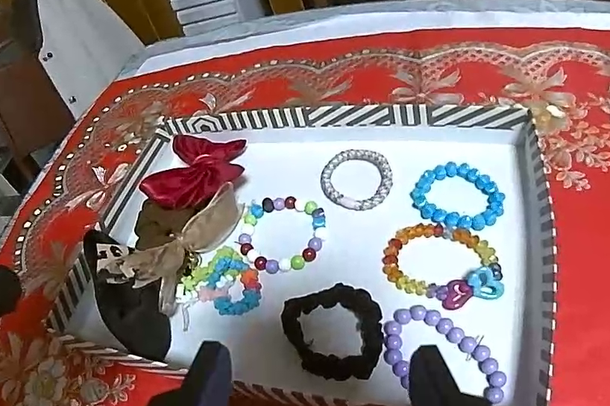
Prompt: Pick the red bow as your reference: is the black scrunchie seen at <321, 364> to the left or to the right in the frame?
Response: right

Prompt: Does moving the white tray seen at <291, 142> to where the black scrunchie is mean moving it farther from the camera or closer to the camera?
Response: closer

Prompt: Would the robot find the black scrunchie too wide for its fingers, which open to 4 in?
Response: no

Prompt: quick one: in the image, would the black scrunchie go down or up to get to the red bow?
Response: up

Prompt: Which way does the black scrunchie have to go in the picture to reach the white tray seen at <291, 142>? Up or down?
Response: up

